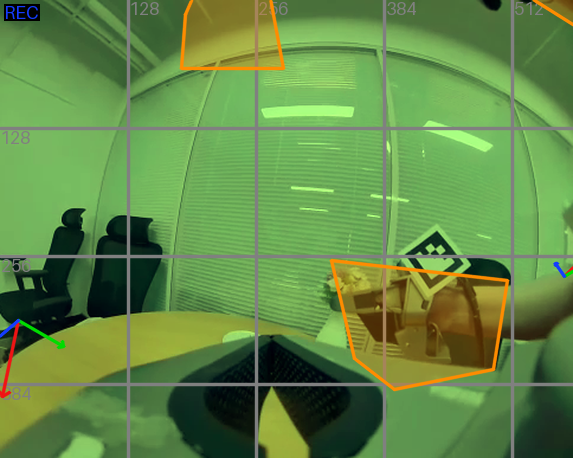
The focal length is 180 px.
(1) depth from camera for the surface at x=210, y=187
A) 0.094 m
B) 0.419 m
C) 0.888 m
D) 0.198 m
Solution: C) 0.888 m
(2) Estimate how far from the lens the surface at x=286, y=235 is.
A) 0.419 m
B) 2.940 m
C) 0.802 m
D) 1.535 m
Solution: C) 0.802 m
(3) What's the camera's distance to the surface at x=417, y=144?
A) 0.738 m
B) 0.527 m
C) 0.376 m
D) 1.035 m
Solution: A) 0.738 m
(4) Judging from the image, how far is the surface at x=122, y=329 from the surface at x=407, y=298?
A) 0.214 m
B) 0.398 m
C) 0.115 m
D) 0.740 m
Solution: D) 0.740 m
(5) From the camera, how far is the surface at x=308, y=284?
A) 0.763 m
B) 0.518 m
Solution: A) 0.763 m
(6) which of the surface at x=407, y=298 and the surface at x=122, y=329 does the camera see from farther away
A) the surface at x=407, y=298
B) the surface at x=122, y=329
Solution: B) the surface at x=122, y=329
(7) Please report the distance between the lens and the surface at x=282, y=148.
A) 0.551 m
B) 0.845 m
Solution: B) 0.845 m
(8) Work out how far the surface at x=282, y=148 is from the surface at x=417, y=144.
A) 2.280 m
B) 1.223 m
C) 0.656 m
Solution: C) 0.656 m
